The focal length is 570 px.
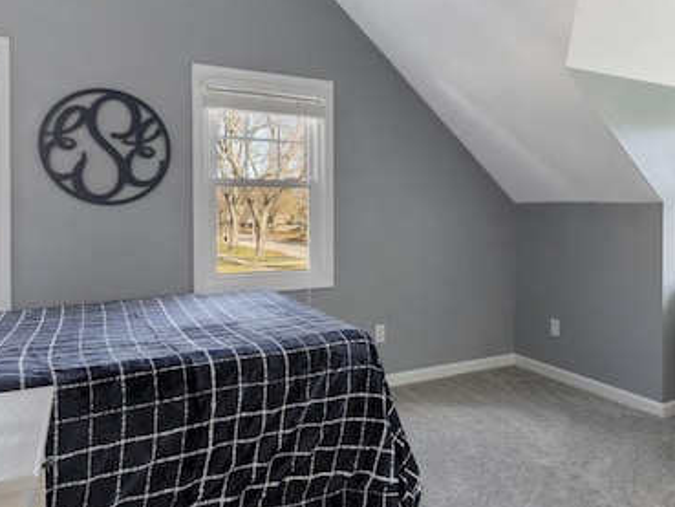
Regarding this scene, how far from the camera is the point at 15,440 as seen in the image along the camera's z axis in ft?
3.69

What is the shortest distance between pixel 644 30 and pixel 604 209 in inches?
44.6

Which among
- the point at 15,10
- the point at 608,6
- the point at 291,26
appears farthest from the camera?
the point at 291,26

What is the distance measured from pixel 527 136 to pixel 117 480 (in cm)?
262

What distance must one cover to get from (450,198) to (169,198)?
179cm

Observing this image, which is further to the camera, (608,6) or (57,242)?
(57,242)

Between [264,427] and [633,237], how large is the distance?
7.76 ft

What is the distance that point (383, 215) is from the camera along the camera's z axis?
362cm

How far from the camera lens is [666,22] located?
246cm

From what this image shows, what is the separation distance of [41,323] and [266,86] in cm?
167

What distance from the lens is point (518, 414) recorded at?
3.10 metres

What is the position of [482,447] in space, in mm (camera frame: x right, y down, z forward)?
(700, 928, 2710)

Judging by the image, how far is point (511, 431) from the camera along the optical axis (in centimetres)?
288

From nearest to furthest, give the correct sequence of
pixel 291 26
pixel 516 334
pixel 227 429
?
pixel 227 429 < pixel 291 26 < pixel 516 334

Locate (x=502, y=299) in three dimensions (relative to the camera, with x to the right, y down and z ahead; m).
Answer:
(1.19, 0.33, 4.00)

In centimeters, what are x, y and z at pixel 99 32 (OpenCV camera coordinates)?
(-116, -109, 293)

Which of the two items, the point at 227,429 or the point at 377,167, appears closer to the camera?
the point at 227,429

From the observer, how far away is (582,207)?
342cm

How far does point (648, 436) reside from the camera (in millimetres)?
2709

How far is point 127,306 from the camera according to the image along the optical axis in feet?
9.13

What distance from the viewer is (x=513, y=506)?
2.17 m

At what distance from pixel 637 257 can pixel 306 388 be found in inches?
85.9
